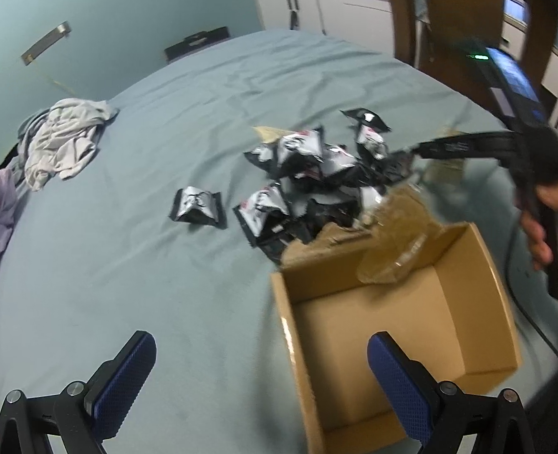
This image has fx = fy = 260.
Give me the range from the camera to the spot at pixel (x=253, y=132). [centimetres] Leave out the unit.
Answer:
38.0
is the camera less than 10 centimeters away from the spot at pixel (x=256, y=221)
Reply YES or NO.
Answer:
NO
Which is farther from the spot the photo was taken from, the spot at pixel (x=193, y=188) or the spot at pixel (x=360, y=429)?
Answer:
spot at pixel (x=193, y=188)
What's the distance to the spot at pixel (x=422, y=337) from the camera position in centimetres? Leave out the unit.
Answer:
19.8
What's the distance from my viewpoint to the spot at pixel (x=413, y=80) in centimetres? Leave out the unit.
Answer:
45.1
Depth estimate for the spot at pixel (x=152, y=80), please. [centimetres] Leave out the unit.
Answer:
64.7
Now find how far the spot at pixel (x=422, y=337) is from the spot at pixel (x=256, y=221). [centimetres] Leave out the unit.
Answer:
20.2
